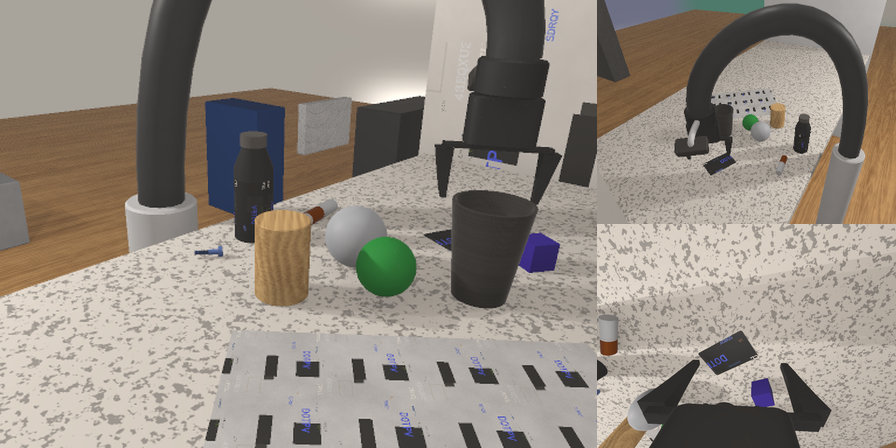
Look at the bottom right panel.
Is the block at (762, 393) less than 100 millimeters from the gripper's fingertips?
Yep.
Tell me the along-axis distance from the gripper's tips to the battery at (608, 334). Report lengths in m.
0.031
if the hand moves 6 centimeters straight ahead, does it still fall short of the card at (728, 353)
Nope.
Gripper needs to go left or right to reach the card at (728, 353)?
left
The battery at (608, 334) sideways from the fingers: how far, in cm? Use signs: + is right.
-19.3
